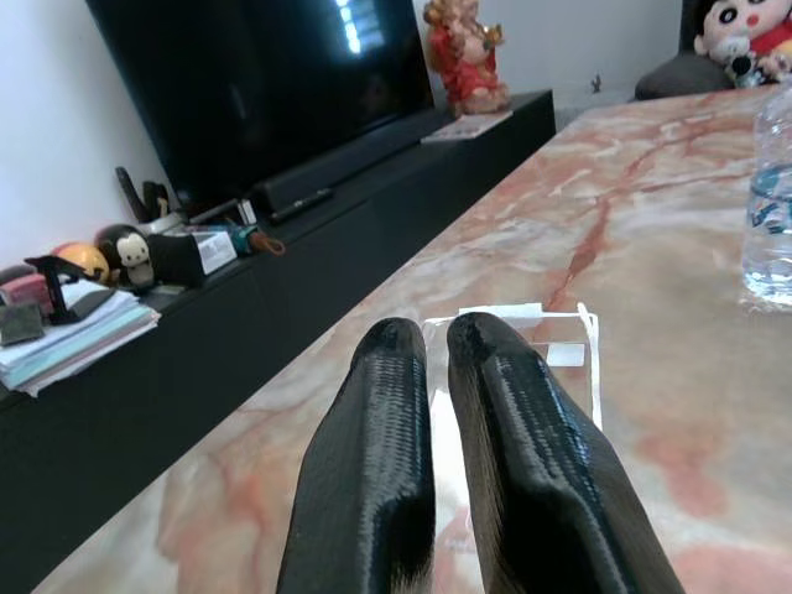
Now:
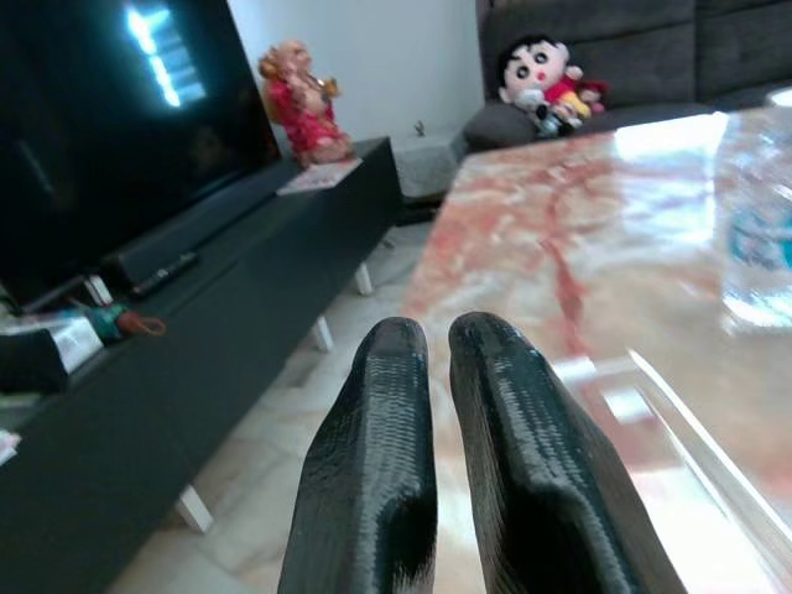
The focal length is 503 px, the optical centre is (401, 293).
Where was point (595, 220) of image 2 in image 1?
[672, 180]
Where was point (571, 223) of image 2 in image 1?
[643, 181]
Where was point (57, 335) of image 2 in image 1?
[202, 243]
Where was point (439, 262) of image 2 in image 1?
[490, 208]
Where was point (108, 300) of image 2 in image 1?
[252, 221]
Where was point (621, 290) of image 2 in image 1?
[644, 251]
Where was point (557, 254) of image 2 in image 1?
[606, 210]
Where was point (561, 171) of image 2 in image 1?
[675, 127]
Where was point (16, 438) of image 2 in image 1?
[159, 316]
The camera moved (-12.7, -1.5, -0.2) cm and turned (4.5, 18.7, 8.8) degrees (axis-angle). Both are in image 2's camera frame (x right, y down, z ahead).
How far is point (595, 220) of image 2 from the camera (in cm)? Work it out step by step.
Same point in image 1: (672, 180)
Lens distortion: small
Without the rotation = (672, 180) rotated by (-4.5, -18.7, -8.8) degrees = (470, 207)
Parallax in x = 470 - 595 = -125 px
Pixels from centre = 470 - 401 = 69 px
Depth = (focal length * move right - pixels from centre * move ahead) / parallax = (503 * (-12.7) - 69 * (-0.2)) / (-125) = (-6388.1 - (-13.8)) / (-125) = -6374.3 / (-125) = 51.0 cm
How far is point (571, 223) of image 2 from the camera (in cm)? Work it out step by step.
Same point in image 1: (643, 181)
Lens distortion: small
Without the rotation = (643, 181) rotated by (-4.5, -18.7, -8.8) degrees = (447, 210)
Parallax in x = 447 - 571 = -124 px
Pixels from centre = 447 - 401 = 46 px
Depth = (focal length * move right - pixels from centre * move ahead) / parallax = (503 * (-12.7) - 46 * (-0.2)) / (-124) = (-6388.1 - (-9.2)) / (-124) = -6378.9 / (-124) = 51.4 cm
